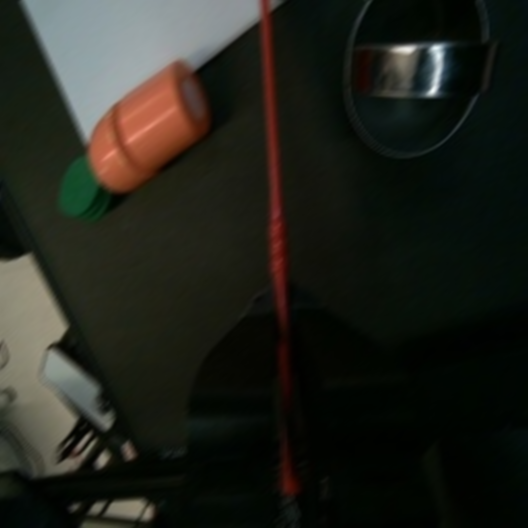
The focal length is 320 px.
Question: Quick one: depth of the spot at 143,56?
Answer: 7.7 inches

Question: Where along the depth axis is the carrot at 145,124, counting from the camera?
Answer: 6.8 inches

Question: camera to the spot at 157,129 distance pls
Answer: 6.8 inches

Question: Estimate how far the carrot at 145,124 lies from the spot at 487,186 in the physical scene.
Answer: 7.3 inches

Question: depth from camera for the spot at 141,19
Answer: 7.4 inches

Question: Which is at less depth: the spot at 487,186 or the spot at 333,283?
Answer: The spot at 487,186

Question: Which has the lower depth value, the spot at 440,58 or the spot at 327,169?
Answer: The spot at 440,58

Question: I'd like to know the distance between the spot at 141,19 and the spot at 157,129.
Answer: 2.3 inches

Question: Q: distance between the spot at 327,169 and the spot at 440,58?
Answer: 3.1 inches

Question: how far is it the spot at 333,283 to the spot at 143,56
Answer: 6.3 inches

